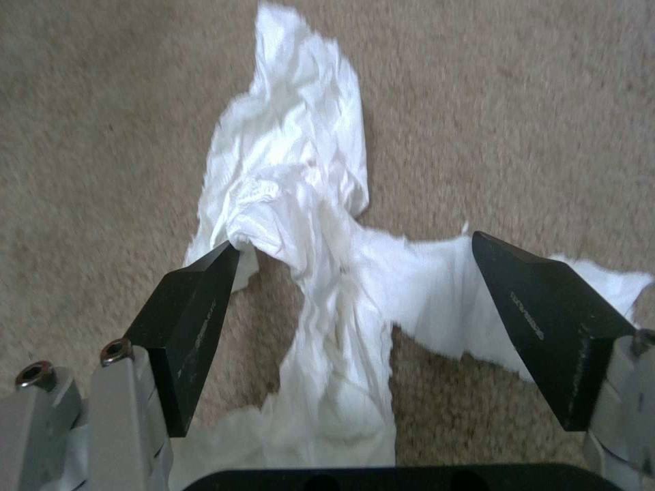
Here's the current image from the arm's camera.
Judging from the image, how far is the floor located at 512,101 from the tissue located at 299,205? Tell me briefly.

Around 105 mm, point to point.

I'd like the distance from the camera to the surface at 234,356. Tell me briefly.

Close to 136 mm.

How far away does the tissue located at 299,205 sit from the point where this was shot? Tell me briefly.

135 mm or so.

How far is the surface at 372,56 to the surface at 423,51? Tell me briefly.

I get 25 mm.

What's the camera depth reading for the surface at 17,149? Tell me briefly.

164 mm.

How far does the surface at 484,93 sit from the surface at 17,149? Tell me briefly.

~229 mm

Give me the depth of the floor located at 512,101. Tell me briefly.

Approximately 151 mm.

